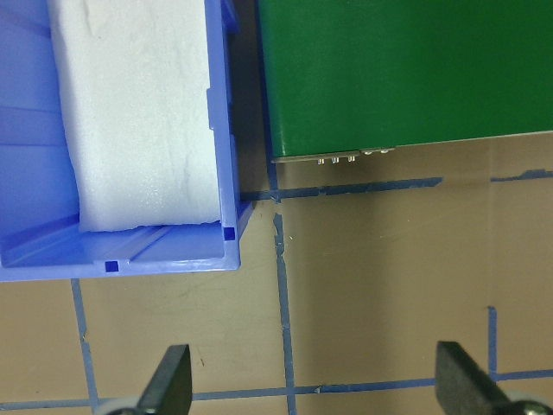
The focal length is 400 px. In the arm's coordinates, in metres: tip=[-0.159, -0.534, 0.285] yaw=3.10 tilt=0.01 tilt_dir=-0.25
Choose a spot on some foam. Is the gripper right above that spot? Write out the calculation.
Foam: pixel (131, 56)
Going straight down, the gripper lands at: (294, 231)
Gap right in the image ≈ -0.156 m
Gap up in the image ≈ 0.184 m
Image right, in the arm's axes = (cos(yaw), sin(yaw)) = (cos(3.10), sin(3.10)) = (-0.999, 0.042)
Image up, in the arm's axes = (-sin(yaw), cos(yaw)) = (-0.042, -0.999)
Move = gap right × image right + gap up × image up = -0.156 × (-0.999, 0.042) + 0.184 × (-0.042, -0.999) = (0.148, -0.190) m
Goal = tip + move = (-0.159, -0.534) + (0.148, -0.190) = (-0.011, -0.724) m
Distance to move = √(0.148² + (-0.190)²) = 0.241 m
Lined up (within 0.02 m)? 0.241 ≥ 0.02, so no
